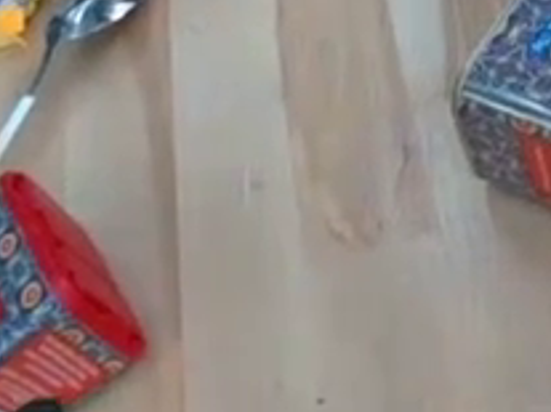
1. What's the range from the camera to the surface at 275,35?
Roughly 33.6 cm from the viewpoint.
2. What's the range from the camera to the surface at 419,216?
Roughly 26.8 cm from the viewpoint.
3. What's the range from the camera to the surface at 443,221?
Roughly 26.4 cm from the viewpoint.
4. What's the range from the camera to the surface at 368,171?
Roughly 28.5 cm from the viewpoint.
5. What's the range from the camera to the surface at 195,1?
Roughly 36.5 cm from the viewpoint.
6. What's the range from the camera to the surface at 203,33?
Roughly 35.1 cm from the viewpoint.
